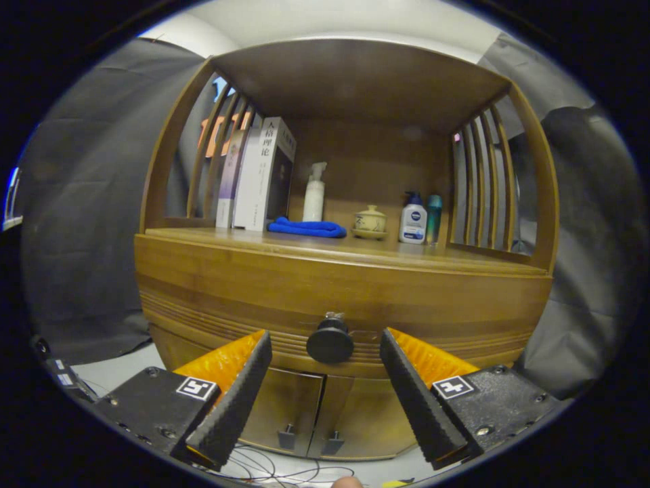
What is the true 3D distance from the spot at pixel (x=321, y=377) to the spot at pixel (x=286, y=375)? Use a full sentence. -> The spot at pixel (x=321, y=377) and the spot at pixel (x=286, y=375) sit about 3.6 cm from each other.
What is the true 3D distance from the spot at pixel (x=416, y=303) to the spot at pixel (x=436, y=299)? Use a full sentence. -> The spot at pixel (x=416, y=303) and the spot at pixel (x=436, y=299) sit about 1.9 cm from each other.
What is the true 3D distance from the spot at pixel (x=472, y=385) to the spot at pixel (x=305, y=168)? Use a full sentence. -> The spot at pixel (x=472, y=385) and the spot at pixel (x=305, y=168) sit about 56.9 cm from each other.
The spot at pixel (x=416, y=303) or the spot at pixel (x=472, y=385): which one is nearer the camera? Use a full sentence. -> Comparing how far the spot at pixel (x=416, y=303) and the spot at pixel (x=472, y=385) are from the camera, the nearer is the spot at pixel (x=472, y=385).
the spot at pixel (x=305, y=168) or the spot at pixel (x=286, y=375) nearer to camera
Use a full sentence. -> Looking at the spot at pixel (x=305, y=168) and the spot at pixel (x=286, y=375), what sits nearer the lens is the spot at pixel (x=286, y=375).
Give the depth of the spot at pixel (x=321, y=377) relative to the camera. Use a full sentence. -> The distance between the camera and the spot at pixel (x=321, y=377) comes out to 18.1 cm.
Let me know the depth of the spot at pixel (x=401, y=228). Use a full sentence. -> In this image, the depth of the spot at pixel (x=401, y=228) is roughly 49.8 cm.
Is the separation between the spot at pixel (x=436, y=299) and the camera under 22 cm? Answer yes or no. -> Yes
